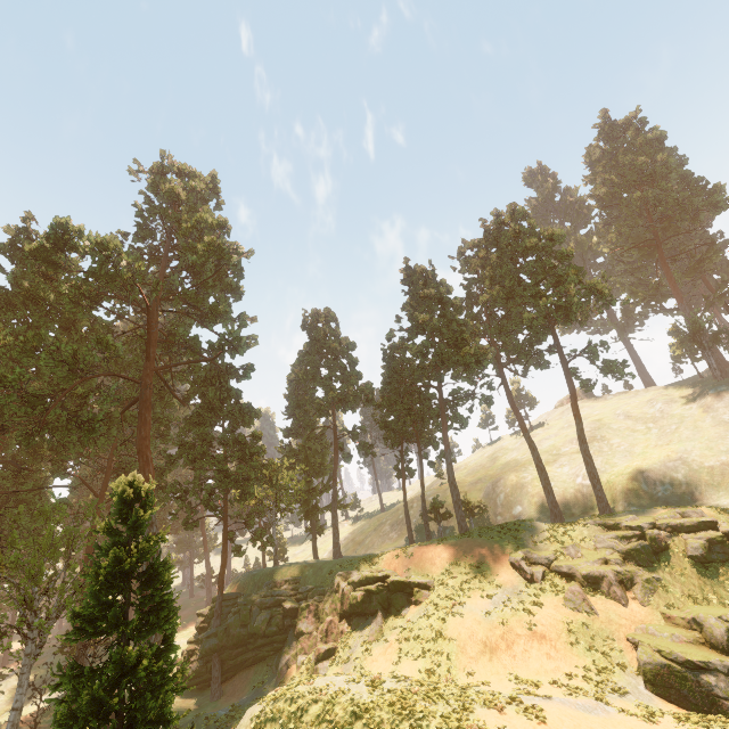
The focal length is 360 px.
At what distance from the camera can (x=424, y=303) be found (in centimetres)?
4181

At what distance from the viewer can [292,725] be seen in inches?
630

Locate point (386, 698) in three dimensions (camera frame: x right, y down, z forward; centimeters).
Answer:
(99, 1483, 1617)

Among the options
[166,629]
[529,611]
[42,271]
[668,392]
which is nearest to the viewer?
[166,629]

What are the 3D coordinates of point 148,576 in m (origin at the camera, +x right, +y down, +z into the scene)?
(-8.95, 8.81, 15.11)

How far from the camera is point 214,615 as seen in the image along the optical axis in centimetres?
3294

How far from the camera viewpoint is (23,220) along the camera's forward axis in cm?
3453

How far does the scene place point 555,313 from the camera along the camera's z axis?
35.1m

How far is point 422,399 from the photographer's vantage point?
1671 inches

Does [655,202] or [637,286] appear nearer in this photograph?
[655,202]

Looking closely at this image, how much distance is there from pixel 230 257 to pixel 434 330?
72.1 ft

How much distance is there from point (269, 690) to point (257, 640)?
378cm

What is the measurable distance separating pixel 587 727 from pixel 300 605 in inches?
949

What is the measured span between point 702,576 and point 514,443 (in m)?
46.9

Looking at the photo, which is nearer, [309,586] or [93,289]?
[93,289]

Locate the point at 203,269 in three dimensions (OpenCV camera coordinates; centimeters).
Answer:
(-1679, -991, 3797)

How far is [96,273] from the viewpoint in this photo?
29031 mm

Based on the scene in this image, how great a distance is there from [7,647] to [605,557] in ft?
138

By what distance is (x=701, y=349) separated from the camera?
4866 centimetres

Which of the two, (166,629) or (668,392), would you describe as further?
(668,392)

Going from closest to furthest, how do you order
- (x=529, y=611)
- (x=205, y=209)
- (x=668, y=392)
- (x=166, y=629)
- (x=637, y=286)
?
(x=166, y=629)
(x=529, y=611)
(x=205, y=209)
(x=668, y=392)
(x=637, y=286)

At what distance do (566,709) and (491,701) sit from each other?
3.09 metres

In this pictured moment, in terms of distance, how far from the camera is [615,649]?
66.5 ft
